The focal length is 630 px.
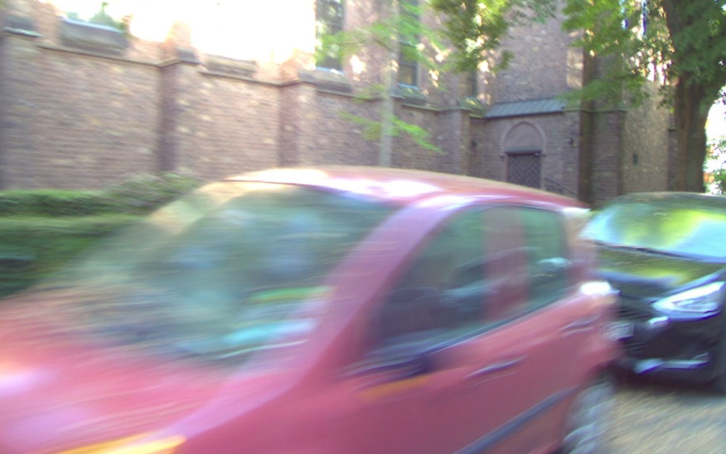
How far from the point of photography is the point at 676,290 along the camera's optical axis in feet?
16.8

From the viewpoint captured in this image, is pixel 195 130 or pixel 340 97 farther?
pixel 340 97

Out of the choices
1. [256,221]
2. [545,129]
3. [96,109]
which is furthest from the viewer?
[545,129]

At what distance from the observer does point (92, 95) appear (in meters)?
17.3

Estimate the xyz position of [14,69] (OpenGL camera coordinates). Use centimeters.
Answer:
(-870, 377, -1461)

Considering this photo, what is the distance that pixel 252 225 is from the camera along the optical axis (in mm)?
2529

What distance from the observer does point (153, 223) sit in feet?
9.62

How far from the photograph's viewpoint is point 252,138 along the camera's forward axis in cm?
2163

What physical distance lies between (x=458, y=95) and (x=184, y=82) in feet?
47.2

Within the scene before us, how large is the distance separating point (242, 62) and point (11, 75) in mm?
8298

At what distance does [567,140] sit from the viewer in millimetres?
29357

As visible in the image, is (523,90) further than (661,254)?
Yes

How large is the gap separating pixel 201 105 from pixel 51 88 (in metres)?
4.90

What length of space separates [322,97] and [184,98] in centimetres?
697

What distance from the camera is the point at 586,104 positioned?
95.1 feet

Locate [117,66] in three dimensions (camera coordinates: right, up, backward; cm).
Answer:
(-732, 459, -1778)

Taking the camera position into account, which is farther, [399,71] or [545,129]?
[545,129]

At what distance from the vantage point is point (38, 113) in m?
16.2

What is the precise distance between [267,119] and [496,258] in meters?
19.2

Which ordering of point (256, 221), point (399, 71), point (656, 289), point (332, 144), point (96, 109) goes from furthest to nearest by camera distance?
point (399, 71), point (332, 144), point (96, 109), point (656, 289), point (256, 221)

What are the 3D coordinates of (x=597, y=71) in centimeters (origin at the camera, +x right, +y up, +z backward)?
(1049, 678, -2963)

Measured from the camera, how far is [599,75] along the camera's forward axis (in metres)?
29.5

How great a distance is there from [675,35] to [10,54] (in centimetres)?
1758
